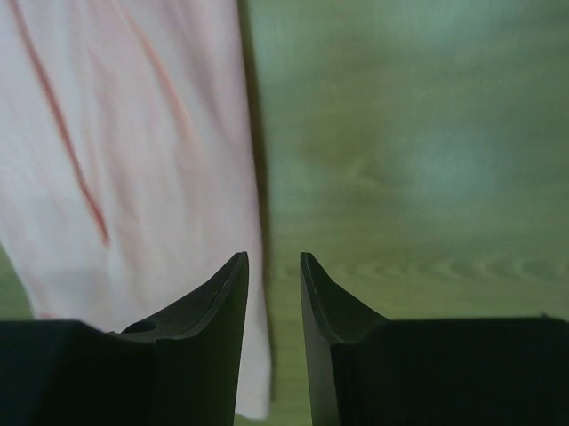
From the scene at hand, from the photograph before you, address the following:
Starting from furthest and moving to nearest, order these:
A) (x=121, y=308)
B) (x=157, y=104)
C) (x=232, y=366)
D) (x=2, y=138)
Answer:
(x=121, y=308) > (x=2, y=138) > (x=157, y=104) > (x=232, y=366)

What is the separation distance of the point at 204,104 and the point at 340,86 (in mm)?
80

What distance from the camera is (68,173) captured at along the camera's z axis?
24.4 centimetres

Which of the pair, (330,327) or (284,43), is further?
(284,43)

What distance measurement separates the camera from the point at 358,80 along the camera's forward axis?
18.8 cm

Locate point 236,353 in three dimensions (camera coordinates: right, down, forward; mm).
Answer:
(-16, 45, 113)

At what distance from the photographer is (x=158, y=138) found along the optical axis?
0.220 meters

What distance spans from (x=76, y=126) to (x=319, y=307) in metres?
0.219

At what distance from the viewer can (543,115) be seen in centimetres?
17.8

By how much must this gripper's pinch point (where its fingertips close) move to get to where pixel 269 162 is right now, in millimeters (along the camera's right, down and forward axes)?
(-5, -52, 68)

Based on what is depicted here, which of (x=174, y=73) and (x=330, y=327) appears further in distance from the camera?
(x=174, y=73)

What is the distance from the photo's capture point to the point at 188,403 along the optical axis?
6.5 cm

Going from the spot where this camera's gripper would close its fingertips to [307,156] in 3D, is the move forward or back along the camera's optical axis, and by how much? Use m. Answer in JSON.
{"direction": "forward", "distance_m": 0.062}

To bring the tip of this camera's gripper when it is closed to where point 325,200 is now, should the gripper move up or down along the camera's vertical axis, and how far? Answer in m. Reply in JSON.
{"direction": "up", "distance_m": 0.029}

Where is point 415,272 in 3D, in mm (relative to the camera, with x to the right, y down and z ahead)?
(85, 38, 229)

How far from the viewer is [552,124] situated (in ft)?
0.587

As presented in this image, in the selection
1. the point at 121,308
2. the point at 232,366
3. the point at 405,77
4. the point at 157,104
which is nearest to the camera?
the point at 232,366

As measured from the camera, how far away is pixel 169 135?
21.8 cm

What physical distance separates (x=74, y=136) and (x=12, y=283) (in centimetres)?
17.2

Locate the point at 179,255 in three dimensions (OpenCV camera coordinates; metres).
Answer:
(-0.080, 0.030, 0.258)

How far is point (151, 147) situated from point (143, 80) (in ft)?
0.134

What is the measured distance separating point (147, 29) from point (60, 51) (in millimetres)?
60

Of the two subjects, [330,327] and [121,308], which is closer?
[330,327]

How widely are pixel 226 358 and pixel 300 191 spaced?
138 mm

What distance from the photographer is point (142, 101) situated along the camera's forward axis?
0.211 metres

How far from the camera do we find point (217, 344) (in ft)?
0.278

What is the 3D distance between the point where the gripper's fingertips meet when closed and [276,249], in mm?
93
